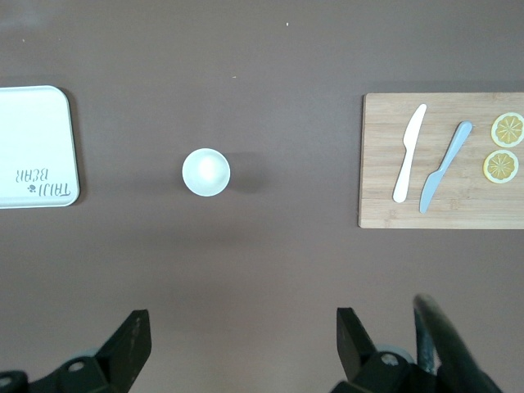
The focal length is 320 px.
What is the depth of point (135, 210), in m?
0.599
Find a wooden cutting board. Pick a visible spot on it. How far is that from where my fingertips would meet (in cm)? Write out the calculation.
Where the fingertips would meet: at (243, 313), depth ≈ 16.4 cm
Wooden cutting board: at (467, 201), depth ≈ 56.3 cm
Forward = object depth - fingertip depth = 56.3 - 16.4 = 39.9 cm
Right of the fingertips ≈ 37.5 cm
Down from the fingertips ≈ -5.4 cm
Distance = √(forward² + right² + down²) = √(39.9² + 37.5² + (-5.4)²) = 55.0 cm
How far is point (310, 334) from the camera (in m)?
0.621
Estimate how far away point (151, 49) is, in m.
0.555
